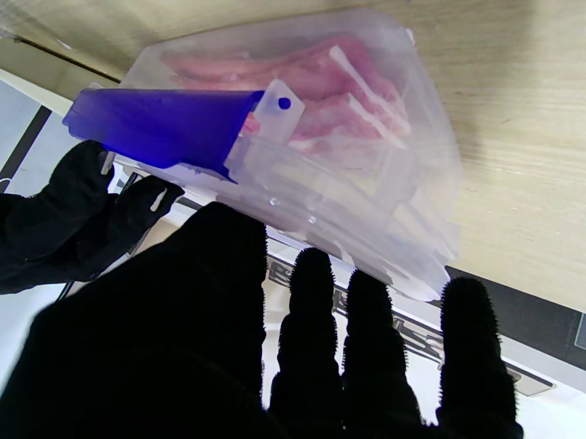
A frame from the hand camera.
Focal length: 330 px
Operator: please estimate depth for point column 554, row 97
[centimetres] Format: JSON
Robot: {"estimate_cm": 10.9}
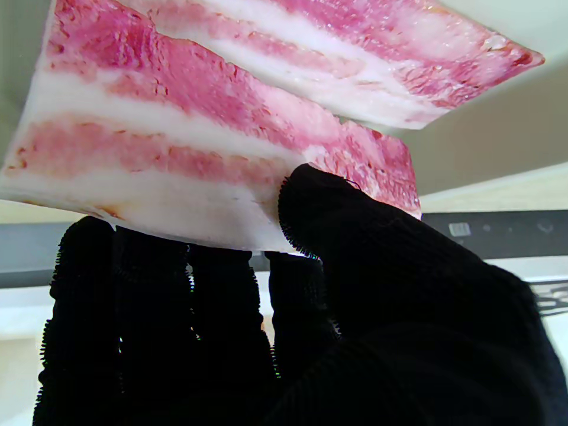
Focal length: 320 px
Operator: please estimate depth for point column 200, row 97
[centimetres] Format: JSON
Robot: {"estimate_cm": 8.9}
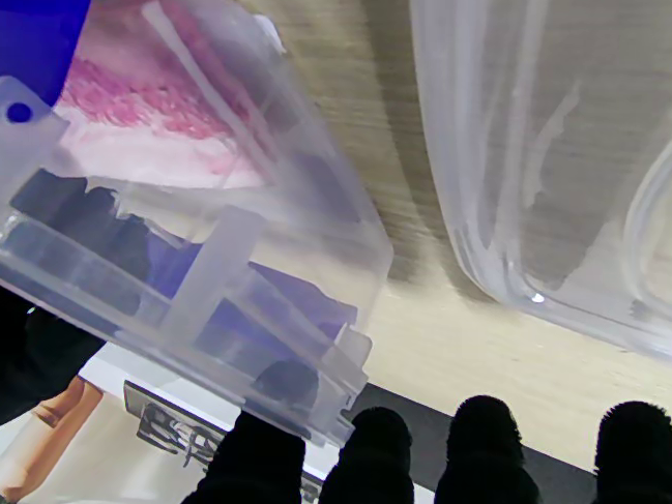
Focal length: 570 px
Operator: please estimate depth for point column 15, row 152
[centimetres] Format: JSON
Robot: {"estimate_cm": 7.9}
